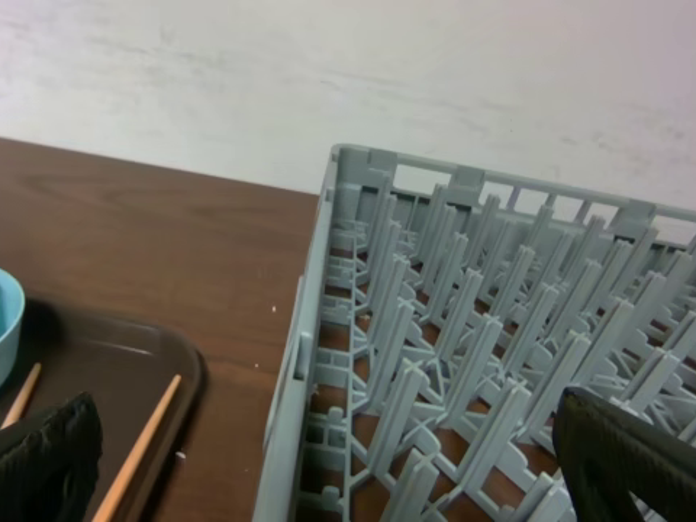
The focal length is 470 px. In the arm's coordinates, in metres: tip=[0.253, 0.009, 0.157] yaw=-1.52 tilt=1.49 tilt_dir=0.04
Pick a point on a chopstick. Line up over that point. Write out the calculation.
Chopstick: at (112, 498)
Going straight down, the gripper lands: below the image
Offset right in the image ≈ -0.082 m
Offset up in the image ≈ 0.079 m
Image right, in the arm's axes = (cos(yaw), sin(yaw)) = (cos(-1.52), sin(-1.52)) = (0.051, -0.999)
Image up, in the arm's axes = (-sin(yaw), cos(yaw)) = (0.999, 0.051)
Move = offset right × image right + offset up × image up = -0.082 × (0.051, -0.999) + 0.079 × (0.999, 0.051) = (0.075, 0.086) m
Target = tip + move = (0.253, 0.009) + (0.075, 0.086) = (0.328, 0.095) m
Distance to move = √(0.075² + 0.086²) = 0.114 m
Lined up before moving (within 0.02 m)? 0.114 ≥ 0.02, so no
